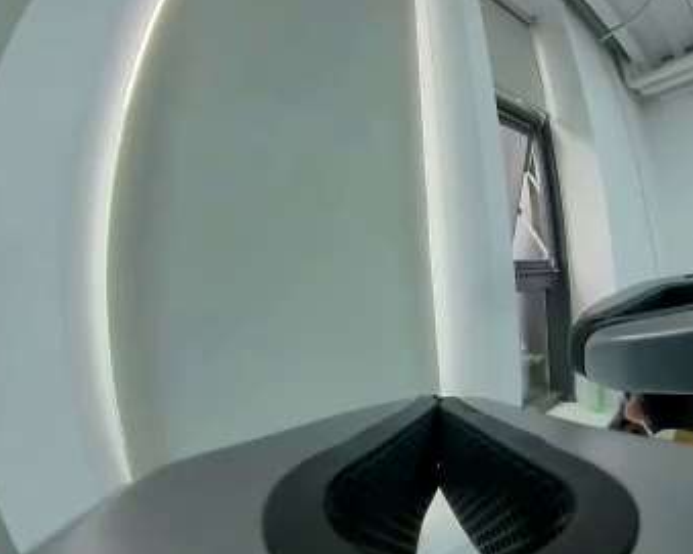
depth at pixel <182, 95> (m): 0.588
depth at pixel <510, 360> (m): 0.684
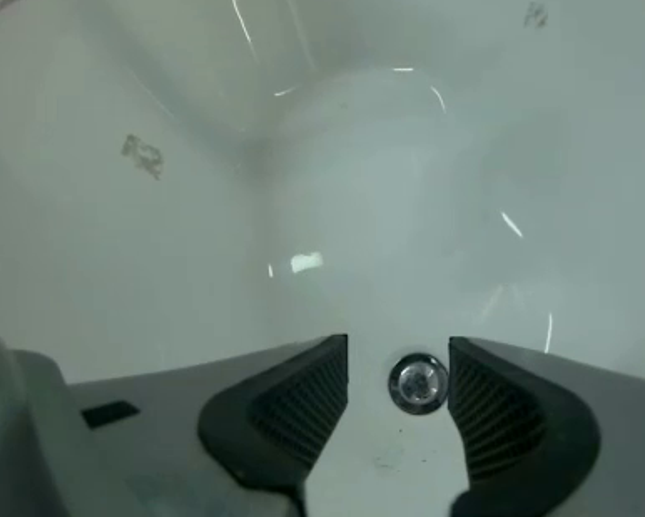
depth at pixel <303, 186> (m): 0.426
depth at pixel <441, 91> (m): 0.345
